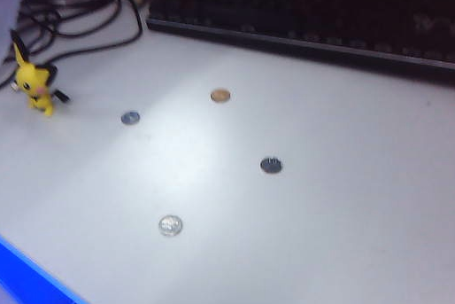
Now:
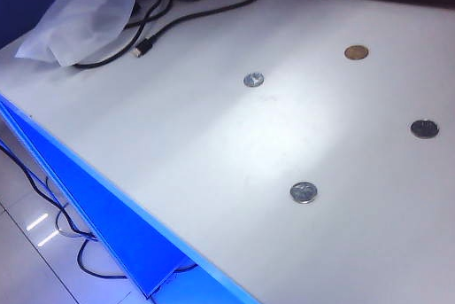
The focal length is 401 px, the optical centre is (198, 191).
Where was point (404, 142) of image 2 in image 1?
[255, 177]
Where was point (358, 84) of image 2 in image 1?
[222, 124]
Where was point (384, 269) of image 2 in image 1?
[235, 292]
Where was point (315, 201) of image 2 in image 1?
[180, 233]
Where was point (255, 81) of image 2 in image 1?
[132, 119]
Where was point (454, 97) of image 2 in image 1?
[296, 137]
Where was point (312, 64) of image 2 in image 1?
[184, 105]
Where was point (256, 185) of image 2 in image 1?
[129, 220]
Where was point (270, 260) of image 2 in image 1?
[139, 291]
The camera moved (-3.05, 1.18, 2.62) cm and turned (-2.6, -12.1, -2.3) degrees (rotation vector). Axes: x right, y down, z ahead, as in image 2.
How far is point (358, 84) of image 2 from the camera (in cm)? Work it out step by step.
Match in image 1: (222, 124)
Lens distortion: small
With the camera's turn undone = (222, 124) rotated by (2.6, 12.1, 2.3) degrees = (313, 105)
Parallax in x = 313 - 358 = -45 px
Pixels from centre = 313 - 198 = 115 px
Depth = (focal length * move right - pixels from centre * move ahead) / parallax = (401 * (-3.05) - 115 * 2.62) / (-45) = (-1223.05 - 301.3) / (-45) = -1524.35 / (-45) = 33.9 cm
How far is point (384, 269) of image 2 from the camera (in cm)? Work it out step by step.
Match in image 1: (235, 292)
Lens distortion: small
With the camera's turn undone = (235, 292) rotated by (2.6, 12.1, 2.3) degrees = (319, 280)
Parallax in x = 319 - 384 = -65 px
Pixels from centre = 319 - 198 = 121 px
Depth = (focal length * move right - pixels from centre * move ahead) / parallax = (401 * (-3.05) - 121 * 2.62) / (-65) = (-1223.05 - 317.02) / (-65) = -1540.07 / (-65) = 23.7 cm
